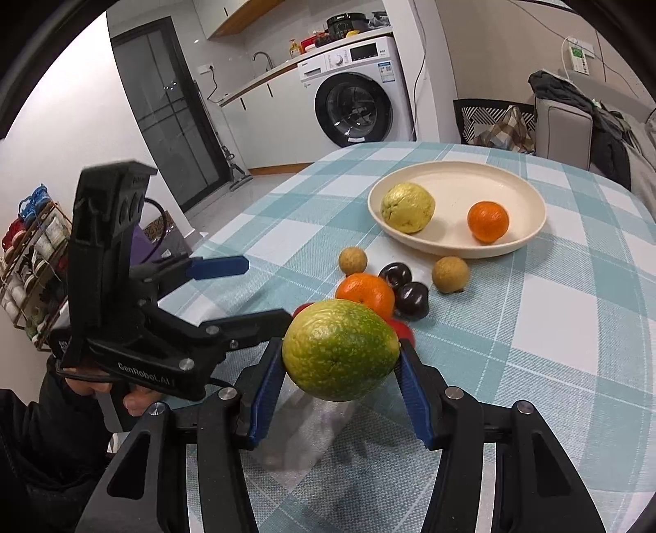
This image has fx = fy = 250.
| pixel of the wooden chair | No wooden chair in view |
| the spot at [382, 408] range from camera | 13.5 cm |
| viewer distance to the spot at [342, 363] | 9.2 cm |
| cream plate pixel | [512, 184] |
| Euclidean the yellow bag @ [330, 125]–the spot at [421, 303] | Not in this picture |
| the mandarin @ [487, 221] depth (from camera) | 18.2 cm |
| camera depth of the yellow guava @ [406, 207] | 20.7 cm |
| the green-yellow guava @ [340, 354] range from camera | 9.2 cm |
